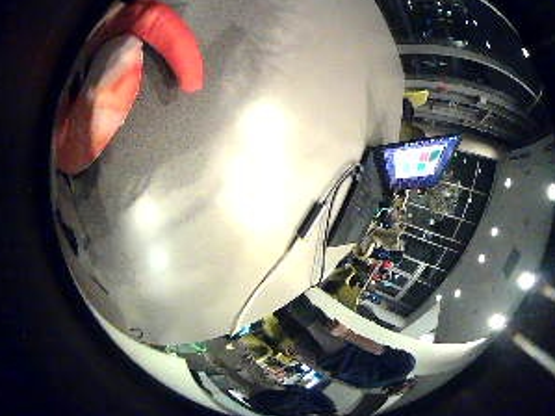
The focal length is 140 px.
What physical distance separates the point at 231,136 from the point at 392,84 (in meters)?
0.602

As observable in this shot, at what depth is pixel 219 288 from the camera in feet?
0.561

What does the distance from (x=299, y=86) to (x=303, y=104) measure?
22 mm

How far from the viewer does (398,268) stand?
14.530 feet

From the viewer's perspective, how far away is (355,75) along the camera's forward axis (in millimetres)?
148

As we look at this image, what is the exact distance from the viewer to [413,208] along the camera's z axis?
12.081 ft

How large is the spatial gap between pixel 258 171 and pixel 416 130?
3.693 ft

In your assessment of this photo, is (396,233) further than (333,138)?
Yes

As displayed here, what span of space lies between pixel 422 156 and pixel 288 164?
1.156ft

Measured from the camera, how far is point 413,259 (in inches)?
154.87

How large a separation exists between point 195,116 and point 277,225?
0.486ft

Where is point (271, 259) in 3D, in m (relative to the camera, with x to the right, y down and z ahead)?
(-0.009, 0.075, 0.209)

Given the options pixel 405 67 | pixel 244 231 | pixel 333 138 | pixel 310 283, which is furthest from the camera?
pixel 405 67

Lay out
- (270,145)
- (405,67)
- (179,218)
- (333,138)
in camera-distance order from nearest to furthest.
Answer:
(179,218)
(270,145)
(333,138)
(405,67)

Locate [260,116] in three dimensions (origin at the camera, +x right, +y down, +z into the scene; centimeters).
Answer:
(-1.8, -8.1, 10.9)

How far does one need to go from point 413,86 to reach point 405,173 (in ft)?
10.572

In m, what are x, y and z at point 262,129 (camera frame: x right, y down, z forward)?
(-0.016, -0.071, 0.117)

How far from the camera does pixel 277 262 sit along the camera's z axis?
22.1 centimetres

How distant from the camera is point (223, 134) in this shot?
0.101m

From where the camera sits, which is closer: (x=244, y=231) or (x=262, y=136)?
(x=262, y=136)

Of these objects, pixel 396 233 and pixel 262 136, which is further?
pixel 396 233

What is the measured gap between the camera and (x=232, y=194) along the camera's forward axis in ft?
0.426

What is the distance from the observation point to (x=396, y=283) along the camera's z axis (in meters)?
4.366
